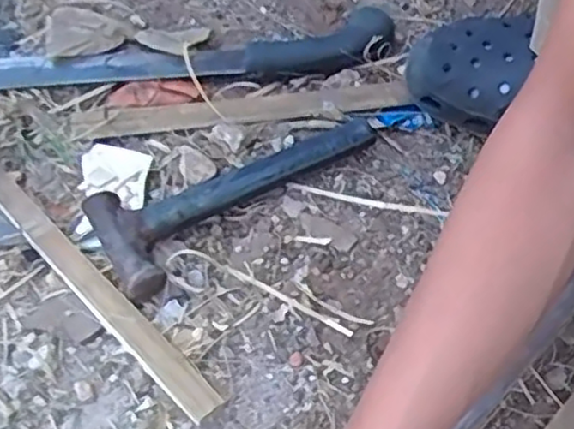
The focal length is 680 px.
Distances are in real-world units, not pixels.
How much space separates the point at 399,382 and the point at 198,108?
0.333 m

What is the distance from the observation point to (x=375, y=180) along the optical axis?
0.581m

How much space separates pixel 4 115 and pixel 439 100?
365 mm

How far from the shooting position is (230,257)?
0.536m

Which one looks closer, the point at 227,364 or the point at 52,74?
the point at 227,364

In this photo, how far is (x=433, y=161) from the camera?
0.589 metres

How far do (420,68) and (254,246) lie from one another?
0.662 feet

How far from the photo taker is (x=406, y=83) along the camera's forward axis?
1.962 ft

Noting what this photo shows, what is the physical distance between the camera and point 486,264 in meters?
0.348

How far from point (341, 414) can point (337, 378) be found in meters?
0.025

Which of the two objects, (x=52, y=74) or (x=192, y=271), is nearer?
(x=192, y=271)

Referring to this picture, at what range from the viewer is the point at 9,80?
647 mm

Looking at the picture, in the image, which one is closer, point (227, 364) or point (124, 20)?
point (227, 364)

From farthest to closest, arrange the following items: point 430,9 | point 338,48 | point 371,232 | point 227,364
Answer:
point 430,9 > point 338,48 > point 371,232 > point 227,364

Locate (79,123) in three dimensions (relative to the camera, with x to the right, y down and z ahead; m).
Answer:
(-0.164, -0.072, 0.601)

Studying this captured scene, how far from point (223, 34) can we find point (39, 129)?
0.185 meters

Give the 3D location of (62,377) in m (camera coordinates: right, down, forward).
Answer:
(-0.153, 0.115, 0.504)

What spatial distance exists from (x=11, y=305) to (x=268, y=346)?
18.8 cm

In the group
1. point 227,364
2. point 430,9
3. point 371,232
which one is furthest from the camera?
point 430,9

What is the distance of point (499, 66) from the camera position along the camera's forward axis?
555mm

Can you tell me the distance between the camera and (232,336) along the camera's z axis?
19.63 inches

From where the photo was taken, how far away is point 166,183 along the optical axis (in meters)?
0.569

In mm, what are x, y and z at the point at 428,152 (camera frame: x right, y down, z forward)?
(126, -54, 595)
